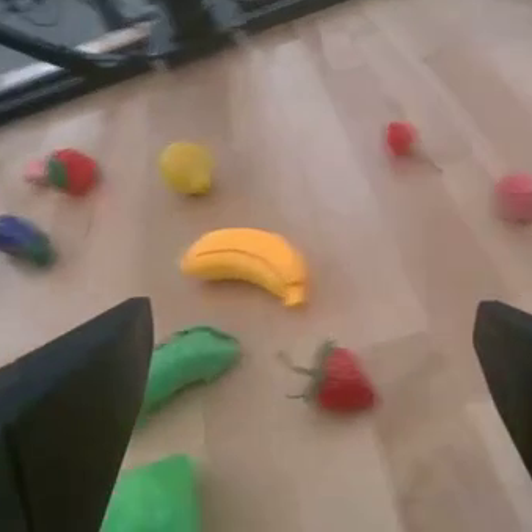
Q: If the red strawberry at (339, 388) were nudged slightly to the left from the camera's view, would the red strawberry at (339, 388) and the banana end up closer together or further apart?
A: closer together
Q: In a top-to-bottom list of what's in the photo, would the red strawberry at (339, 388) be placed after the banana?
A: yes
